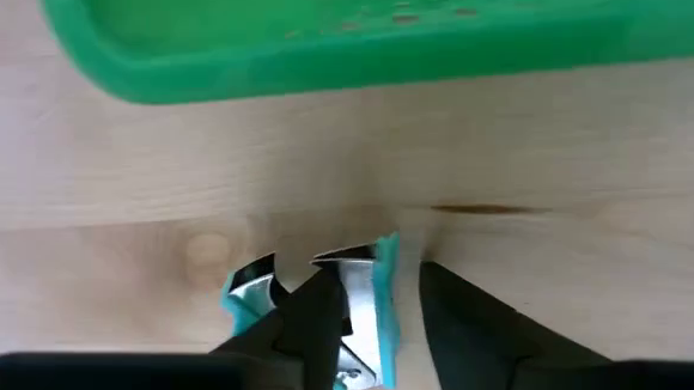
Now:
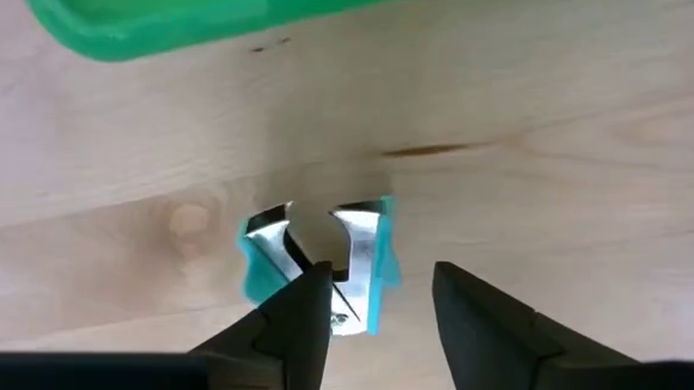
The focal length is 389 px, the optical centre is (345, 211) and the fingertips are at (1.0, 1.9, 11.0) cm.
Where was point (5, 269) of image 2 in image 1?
[5, 274]
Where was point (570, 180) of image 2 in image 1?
[648, 260]
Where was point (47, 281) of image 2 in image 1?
[49, 291]
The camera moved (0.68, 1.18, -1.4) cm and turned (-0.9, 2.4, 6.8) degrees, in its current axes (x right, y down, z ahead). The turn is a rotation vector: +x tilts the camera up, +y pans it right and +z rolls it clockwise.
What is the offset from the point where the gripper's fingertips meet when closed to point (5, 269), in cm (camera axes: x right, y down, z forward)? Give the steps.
In image 1: (5, 274)
Lens distortion: small
Corrected for the turn = (5, 274) rotated by (0.9, -2.4, -6.8) degrees = (-14, 312)
Parallax in y = 312 - 269 = 43 px
Pixels from centre = 312 - 211 = 101 px
Depth = (focal length * move down - pixels from centre * move ahead) / parallax = (389 * 1.18 - 101 * (-1.4)) / 43 = (459.02 - (-141.4)) / 43 = 600.42 / 43 = 14.0 cm
Right of the camera ~ -12.4 cm
Down from the camera ~ 2.1 cm
Offset = (right, down, depth) - fingertips = (-12.4, 2.1, 14.0) - (1.0, 1.9, 11.0) = (-13.4, 0.2, 3.0) cm
Between the fingers? no
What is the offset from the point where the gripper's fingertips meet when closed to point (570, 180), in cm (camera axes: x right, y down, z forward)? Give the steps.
In image 1: (648, 260)
Lens distortion: small
Corrected for the turn = (648, 260) rotated by (0.9, -2.4, -6.8) degrees = (625, 218)
Parallax in x = 625 - 570 = 55 px
Pixels from centre = 625 - 345 = 280 px
Depth = (focal length * move right - pixels from centre * move ahead) / parallax = (389 * 0.68 - 280 * (-1.4)) / 55 = (264.52 - (-392)) / 55 = 656.52 / 55 = 11.9 cm
Right of the camera = (x - centre x) * depth / focal length = (570 - 345) * 11.9 / 389 = 6.9 cm
Down from the camera = (y - centre y) * depth / focal length = (180 - 211) * 11.9 / 389 = -0.9 cm
Offset = (right, down, depth) - fingertips = (6.9, -0.9, 11.9) - (1.0, 1.9, 11.0) = (5.9, -2.8, 0.9) cm
Between the fingers? no
